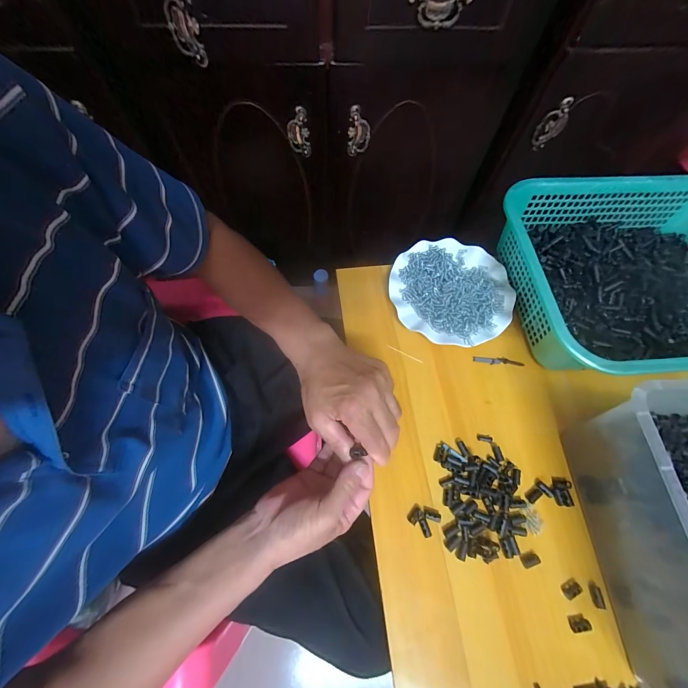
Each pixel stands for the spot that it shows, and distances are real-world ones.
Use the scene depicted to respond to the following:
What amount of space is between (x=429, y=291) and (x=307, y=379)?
24.7cm

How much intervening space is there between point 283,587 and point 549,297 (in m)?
0.485

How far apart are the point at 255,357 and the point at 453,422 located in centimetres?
30.2

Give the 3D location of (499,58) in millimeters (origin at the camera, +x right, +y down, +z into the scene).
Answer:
(249, -457, 483)

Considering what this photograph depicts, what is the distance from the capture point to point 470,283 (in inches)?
17.91

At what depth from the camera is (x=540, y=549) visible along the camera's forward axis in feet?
1.107

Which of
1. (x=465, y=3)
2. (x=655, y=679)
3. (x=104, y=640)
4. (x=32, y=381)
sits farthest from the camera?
(x=465, y=3)

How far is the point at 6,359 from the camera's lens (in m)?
0.154

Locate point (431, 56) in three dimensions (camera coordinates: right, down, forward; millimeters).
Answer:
(138, -451, 472)

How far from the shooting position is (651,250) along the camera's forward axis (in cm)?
48.3

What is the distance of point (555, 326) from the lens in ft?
1.200

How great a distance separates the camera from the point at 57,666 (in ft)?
0.838

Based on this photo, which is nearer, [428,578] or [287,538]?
[287,538]

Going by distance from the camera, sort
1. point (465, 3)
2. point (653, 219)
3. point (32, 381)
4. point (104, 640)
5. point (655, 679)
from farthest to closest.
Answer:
point (653, 219)
point (465, 3)
point (655, 679)
point (104, 640)
point (32, 381)

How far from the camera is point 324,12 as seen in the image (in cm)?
42.5

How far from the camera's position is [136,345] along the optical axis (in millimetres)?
260

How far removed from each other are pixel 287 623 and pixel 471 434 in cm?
31.7

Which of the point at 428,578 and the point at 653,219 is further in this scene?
the point at 653,219

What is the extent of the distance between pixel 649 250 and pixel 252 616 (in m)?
0.771

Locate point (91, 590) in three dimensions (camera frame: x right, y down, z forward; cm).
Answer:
(-20.2, 19.7, 24.1)

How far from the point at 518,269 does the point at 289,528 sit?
1.458ft

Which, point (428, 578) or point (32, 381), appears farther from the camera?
point (428, 578)

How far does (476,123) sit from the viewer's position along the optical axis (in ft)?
1.907
